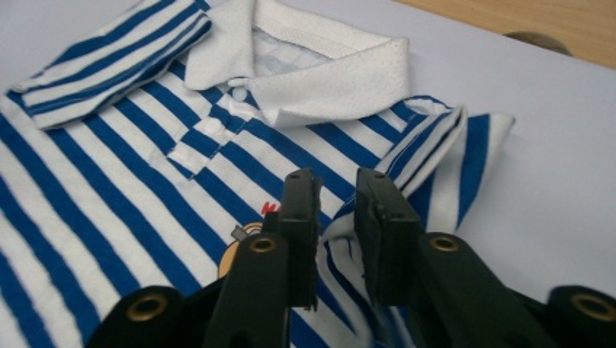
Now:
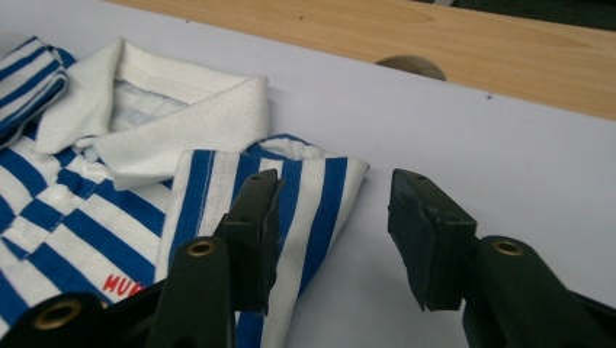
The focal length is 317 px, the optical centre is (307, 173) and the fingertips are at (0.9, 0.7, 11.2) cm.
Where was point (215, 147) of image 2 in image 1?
[363, 99]
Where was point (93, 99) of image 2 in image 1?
[236, 43]
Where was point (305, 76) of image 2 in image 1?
[439, 42]
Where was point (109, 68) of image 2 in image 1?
[249, 16]
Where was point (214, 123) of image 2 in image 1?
[363, 77]
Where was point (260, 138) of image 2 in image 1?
[405, 96]
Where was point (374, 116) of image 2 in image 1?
[509, 87]
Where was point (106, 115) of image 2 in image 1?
[251, 59]
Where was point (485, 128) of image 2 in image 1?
out of view
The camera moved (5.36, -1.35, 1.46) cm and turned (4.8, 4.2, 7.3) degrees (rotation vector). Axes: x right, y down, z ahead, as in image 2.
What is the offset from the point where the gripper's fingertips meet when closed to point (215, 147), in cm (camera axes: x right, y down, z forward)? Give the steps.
Match in image 1: (363, 99)
Lens distortion: small
Corrected for the turn = (363, 99) rotated by (-4.8, -4.2, -7.3) degrees = (331, 122)
Parallax in x = 331 - 215 = 116 px
Pixels from centre = 331 - 307 = 24 px
Depth = (focal length × move right - pixels from centre × move ahead) / parallax = (317 × 5.36 - 24 × 1.46) / 116 = (1699.12 - 35.04) / 116 = 1664.08 / 116 = 14.3 cm
Right of the camera = (x - centre x) × depth / focal length = (215 - 307) × 14.3 / 317 = -4.2 cm
Down from the camera = (y - centre y) × depth / focal length = (147 - 173) × 14.3 / 317 = -1.2 cm
Offset = (right, down, depth) - fingertips = (-4.2, -1.2, 14.3) - (0.9, 0.7, 11.2) = (-5.1, -1.9, 3.1) cm
Between the fingers? no
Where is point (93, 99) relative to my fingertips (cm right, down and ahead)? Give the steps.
Match in image 1: (236, 43)
Lens distortion: small
Corrected for the turn = (236, 43) rotated by (-4.8, -4.2, -7.3) degrees = (199, 82)
Parallax in x = 199 - 93 = 106 px
Pixels from centre = 199 - 307 = -108 px
Depth = (focal length × move right - pixels from centre × move ahead) / parallax = (317 × 5.36 - (-108) × 1.46) / 106 = (1699.12 - (-157.68)) / 106 = 1856.8 / 106 = 17.5 cm
Right of the camera = (x - centre x) × depth / focal length = (93 - 307) × 17.5 / 317 = -11.8 cm
Down from the camera = (y - centre y) × depth / focal length = (99 - 173) × 17.5 / 317 = -4.1 cm
Offset = (right, down, depth) - fingertips = (-11.8, -4.1, 17.5) - (0.9, 0.7, 11.2) = (-12.7, -4.8, 6.3) cm
Between the fingers? no
